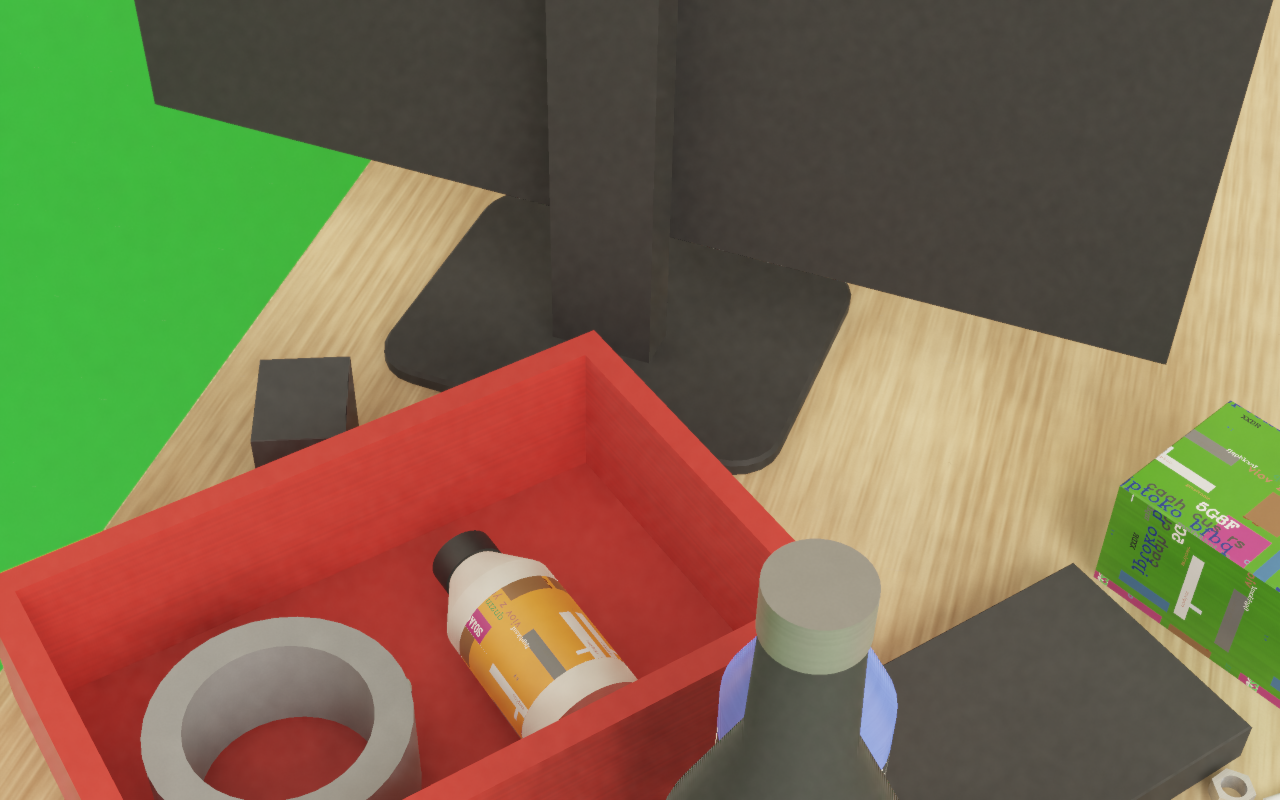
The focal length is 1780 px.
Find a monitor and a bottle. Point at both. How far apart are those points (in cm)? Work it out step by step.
Monitor: at (755, 157), depth ≈ 85.6 cm
Bottle: at (523, 634), depth ≈ 74.3 cm
Gap across the image ≈ 23.8 cm
Depth gap = 85.6 − 74.3 = 11.3 cm
Distance = √(gap across the image² + depth gap²) = √(23.8² + 11.3²) = 26.3 cm
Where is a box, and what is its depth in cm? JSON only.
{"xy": [1054, 706], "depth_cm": 76.1}
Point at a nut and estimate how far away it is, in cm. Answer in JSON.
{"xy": [1231, 782], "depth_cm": 75.6}
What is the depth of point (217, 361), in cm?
219.5
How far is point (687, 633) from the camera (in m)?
0.811
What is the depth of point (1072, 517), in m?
0.872
